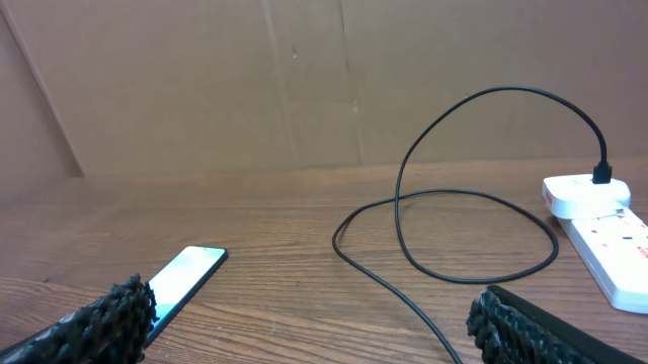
**Question:** In which lateral direction, left or right, does the phone sit relative to the gripper?
**Answer:** left

**Question:** What advance is still needed to bring the fingertips level with the phone? (in cm) Just the number.
**Answer:** 25.0

